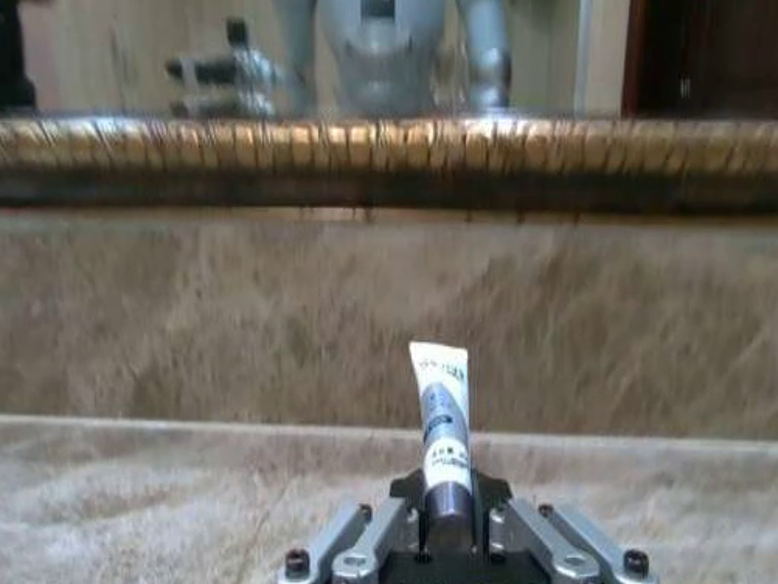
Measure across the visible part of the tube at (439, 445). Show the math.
True size ≈ 1.8 cm
Endpoints: (424, 446), (467, 444)
Size in the image = √((467 − 424)² + (446 − 444)²) = 43 px
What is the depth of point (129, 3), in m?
2.137
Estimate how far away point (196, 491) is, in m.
0.341
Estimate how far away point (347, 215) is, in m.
0.364
